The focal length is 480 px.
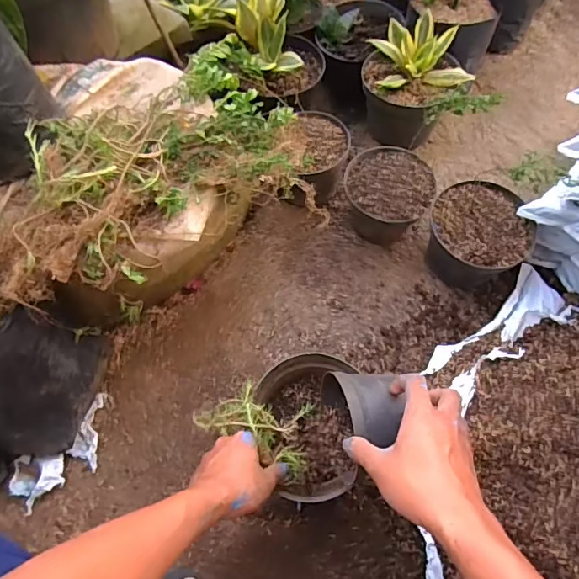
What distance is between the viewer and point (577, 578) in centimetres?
51.5

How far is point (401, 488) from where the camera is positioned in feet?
1.279

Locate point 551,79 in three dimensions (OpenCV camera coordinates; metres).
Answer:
(0.542, -0.434, 0.988)

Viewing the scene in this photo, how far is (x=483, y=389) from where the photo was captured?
631 millimetres

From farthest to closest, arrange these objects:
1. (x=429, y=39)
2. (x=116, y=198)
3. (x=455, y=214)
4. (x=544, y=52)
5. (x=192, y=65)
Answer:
(x=544, y=52), (x=429, y=39), (x=455, y=214), (x=192, y=65), (x=116, y=198)

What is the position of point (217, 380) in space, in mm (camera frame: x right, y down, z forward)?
(-112, 142, 742)

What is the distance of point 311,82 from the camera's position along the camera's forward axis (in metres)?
0.877

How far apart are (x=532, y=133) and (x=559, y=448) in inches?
25.53

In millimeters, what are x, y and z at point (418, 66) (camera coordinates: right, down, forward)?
(225, -388, 831)

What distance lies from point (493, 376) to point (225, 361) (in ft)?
1.282

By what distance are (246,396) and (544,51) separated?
998 mm

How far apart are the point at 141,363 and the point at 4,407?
202 millimetres

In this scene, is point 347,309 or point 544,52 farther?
point 544,52

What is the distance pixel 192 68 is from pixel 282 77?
26.0 centimetres

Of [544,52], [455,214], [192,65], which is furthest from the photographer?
[544,52]

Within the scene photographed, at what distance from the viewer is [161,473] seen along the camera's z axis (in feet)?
2.261

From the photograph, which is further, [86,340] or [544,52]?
[544,52]

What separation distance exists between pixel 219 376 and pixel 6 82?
0.473 meters

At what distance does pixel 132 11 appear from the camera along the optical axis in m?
0.864

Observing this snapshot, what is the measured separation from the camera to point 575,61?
1.010 meters

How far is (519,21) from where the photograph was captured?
99.6 cm

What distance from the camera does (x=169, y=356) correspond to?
0.754 m

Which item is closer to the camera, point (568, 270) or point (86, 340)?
point (86, 340)
